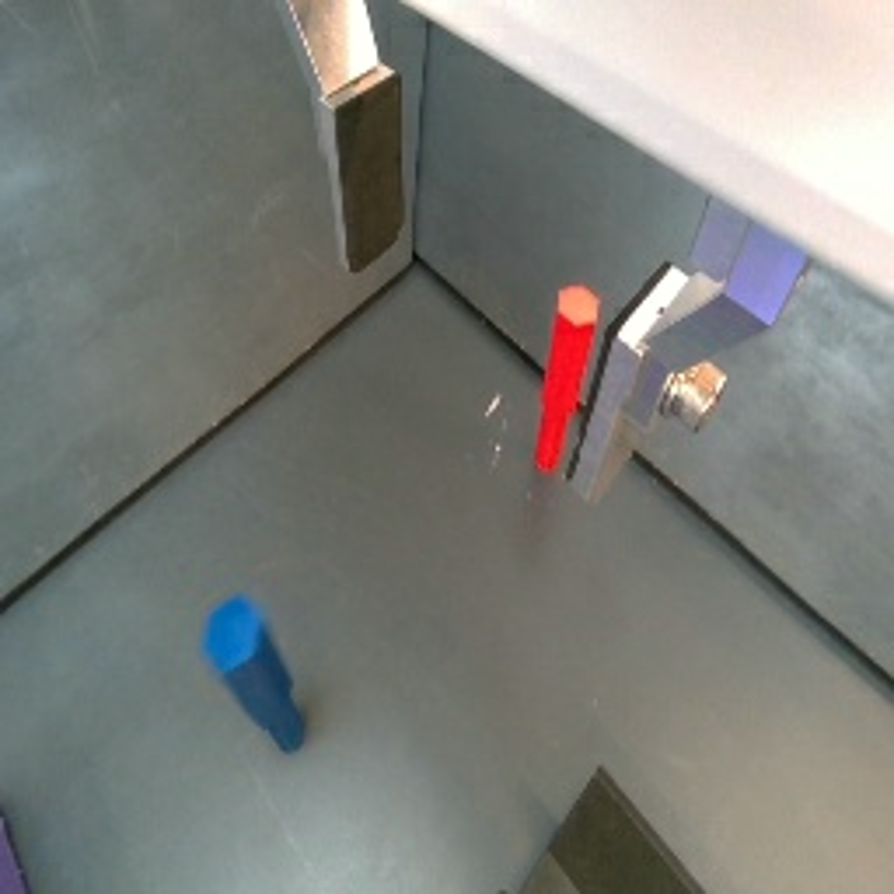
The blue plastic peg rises 10.0 centimetres from the table.
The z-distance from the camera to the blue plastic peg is 19.6 centimetres.
